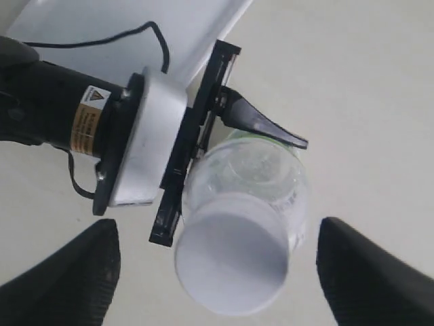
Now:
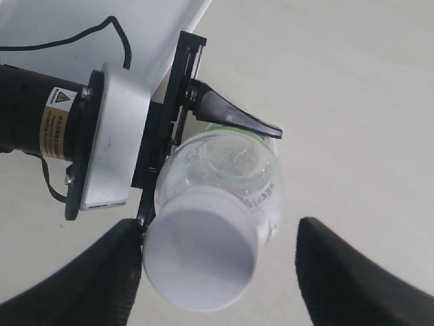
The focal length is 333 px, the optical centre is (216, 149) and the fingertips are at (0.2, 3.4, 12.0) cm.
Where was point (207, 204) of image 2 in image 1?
[242, 209]
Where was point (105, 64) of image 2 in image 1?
[146, 68]
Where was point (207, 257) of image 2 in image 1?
[238, 260]
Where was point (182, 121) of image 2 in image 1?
[210, 126]
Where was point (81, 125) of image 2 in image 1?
[117, 124]
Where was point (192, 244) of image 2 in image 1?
[225, 247]
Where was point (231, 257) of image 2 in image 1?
[263, 261]
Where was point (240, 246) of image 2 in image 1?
[272, 250]
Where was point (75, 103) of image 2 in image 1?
[109, 102]
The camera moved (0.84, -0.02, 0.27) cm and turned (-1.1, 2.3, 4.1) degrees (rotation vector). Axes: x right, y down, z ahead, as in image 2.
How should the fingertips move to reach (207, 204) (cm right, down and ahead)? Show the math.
Same point in image 1: (242, 209)
Lens distortion: small
With the camera's turn undone = (242, 209) rotated by (1.1, -2.3, -4.1) degrees = (233, 201)
Disparity in x = 233 - 207 = 26 px
Pixels from centre = 233 - 216 = 17 px
Depth = (focal length * move right - pixels from centre * move ahead) / disparity = (333 * 0.84 - 17 * 0.27) / 26 = (279.72 - 4.59) / 26 = 275.13 / 26 = 10.6 cm
Right of the camera = (x - centre x) * depth / focal length = (207 - 216) * 10.6 / 333 = -0.3 cm
Down from the camera = (y - centre y) * depth / focal length = (204 - 149) * 10.6 / 333 = 1.8 cm
From the fingertips = (right, down, depth) - fingertips = (-0.3, 1.8, 10.6) - (0.2, 3.4, 12.0) = (-0.5, -1.6, -1.4) cm
If I closed now, would that point be between the fingertips? no
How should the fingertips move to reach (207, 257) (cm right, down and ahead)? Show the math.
Same point in image 1: (238, 260)
Lens distortion: small
With the camera's turn undone = (238, 260) rotated by (1.1, -2.3, -4.1) degrees = (232, 251)
Disparity in x = 232 - 207 = 25 px
Pixels from centre = 232 - 216 = 16 px
Depth = (focal length * move right - pixels from centre * move ahead) / disparity = (333 * 0.84 - 16 * 0.27) / 25 = (279.72 - 4.32) / 25 = 275.4 / 25 = 11.0 cm
Right of the camera = (x - centre x) * depth / focal length = (207 - 216) * 11.0 / 333 = -0.3 cm
Down from the camera = (y - centre y) * depth / focal length = (257 - 149) * 11.0 / 333 = 3.6 cm
From the fingertips = (right, down, depth) - fingertips = (-0.3, 3.6, 11.0) - (0.2, 3.4, 12.0) = (-0.5, 0.2, -1.0) cm
If I closed now, would that point be between the fingertips? yes
